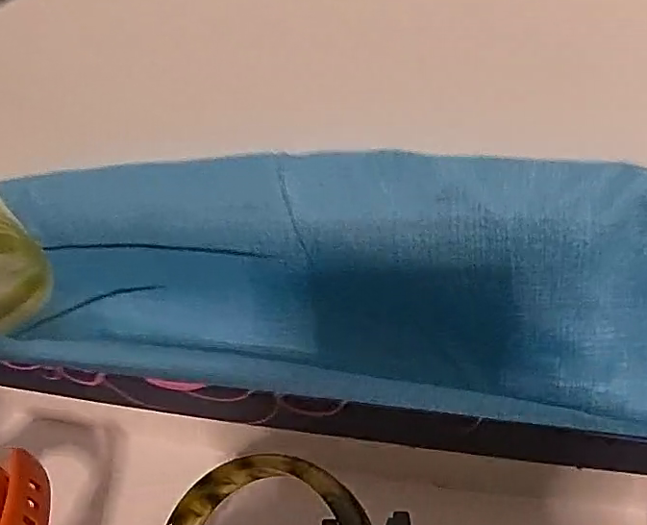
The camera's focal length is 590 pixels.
range offset pixel (483,275) behind pixel (638,493):
62 mm
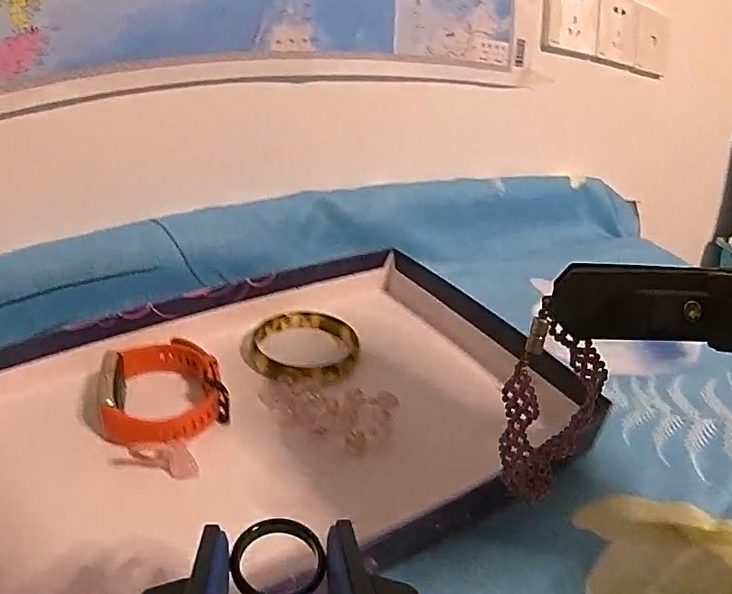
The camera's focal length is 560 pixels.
range offset pixel (375,238) behind pixel (71,260):
118 mm
